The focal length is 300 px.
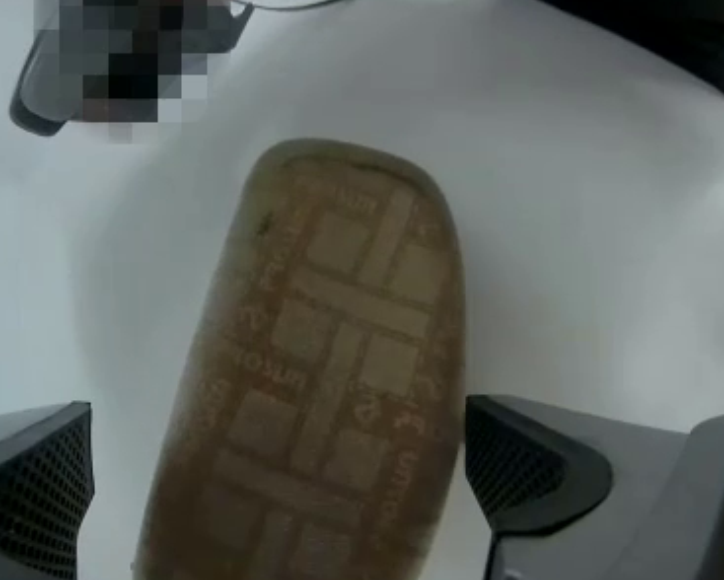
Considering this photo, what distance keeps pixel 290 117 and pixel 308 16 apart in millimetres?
160

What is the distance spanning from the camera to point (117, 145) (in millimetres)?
193

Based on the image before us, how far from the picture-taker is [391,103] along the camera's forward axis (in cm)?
18.4

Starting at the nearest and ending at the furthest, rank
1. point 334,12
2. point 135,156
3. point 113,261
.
point 113,261 → point 135,156 → point 334,12

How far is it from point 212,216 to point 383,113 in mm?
133

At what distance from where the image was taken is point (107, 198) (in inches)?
6.90

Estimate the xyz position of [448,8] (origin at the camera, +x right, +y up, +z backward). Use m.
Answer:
(0.100, 0.260, -0.220)

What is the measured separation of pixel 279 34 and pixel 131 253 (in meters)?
0.25

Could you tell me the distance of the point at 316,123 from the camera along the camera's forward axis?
181mm

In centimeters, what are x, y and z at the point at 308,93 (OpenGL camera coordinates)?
(-3.3, 14.3, -18.8)

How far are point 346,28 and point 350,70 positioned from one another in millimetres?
73

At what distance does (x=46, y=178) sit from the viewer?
191mm

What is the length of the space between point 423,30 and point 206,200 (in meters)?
0.23

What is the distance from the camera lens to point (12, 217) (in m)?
0.18

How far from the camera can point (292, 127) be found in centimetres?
18.0

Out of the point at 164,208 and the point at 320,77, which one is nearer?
the point at 164,208

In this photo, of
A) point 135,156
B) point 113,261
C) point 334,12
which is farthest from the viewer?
point 334,12

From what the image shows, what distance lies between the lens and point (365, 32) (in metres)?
0.21

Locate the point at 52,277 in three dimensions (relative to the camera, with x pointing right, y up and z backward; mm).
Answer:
(-251, 5, -162)

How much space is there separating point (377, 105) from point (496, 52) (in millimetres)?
117

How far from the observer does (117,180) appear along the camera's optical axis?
0.18 m

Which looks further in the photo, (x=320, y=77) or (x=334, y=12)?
(x=334, y=12)
